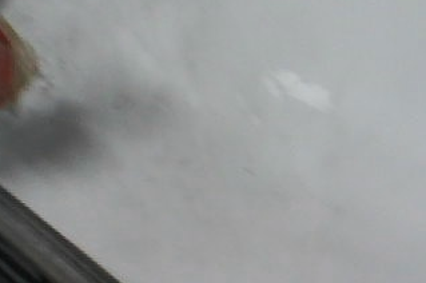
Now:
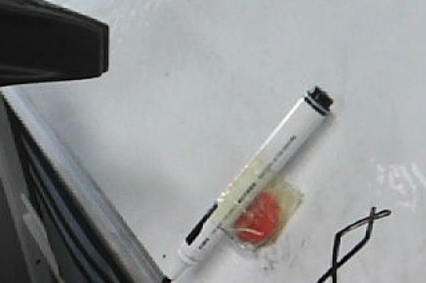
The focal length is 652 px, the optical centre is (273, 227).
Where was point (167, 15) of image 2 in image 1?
out of view
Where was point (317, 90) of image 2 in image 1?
out of view
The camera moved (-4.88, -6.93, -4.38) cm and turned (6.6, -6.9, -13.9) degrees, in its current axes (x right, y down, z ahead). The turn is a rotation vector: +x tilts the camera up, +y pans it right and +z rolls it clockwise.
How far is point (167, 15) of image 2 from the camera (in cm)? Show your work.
In image 1: out of view, so can't triangulate
Estimated depth ≈ 45.0 cm
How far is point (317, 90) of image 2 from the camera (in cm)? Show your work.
In image 1: out of view, so can't triangulate
Estimated depth ≈ 34.2 cm
